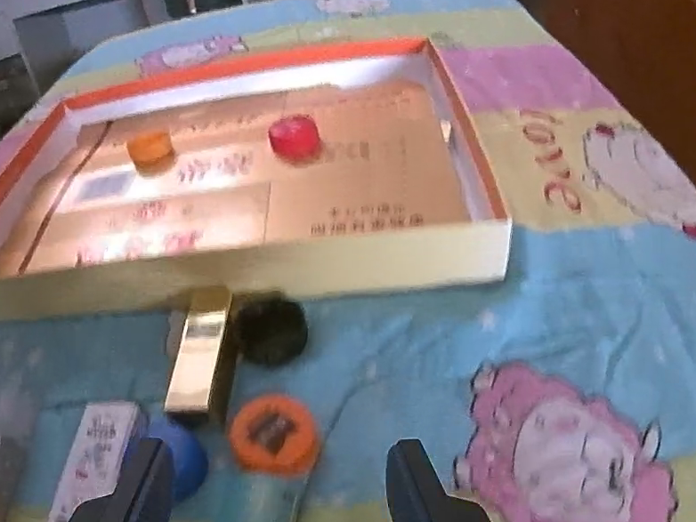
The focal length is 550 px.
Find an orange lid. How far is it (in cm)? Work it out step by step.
Location: (272, 432)
Opposite edges: (228, 434), (319, 434)
Size in the image = 319 − 228 = 91 px
True size ≈ 3.1 cm
Depth = focal length × true size / size in the image = 550 × 3.1 / 91 = 18.7 cm
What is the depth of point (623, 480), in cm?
15.5
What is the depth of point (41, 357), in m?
0.248
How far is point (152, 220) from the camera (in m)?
0.303
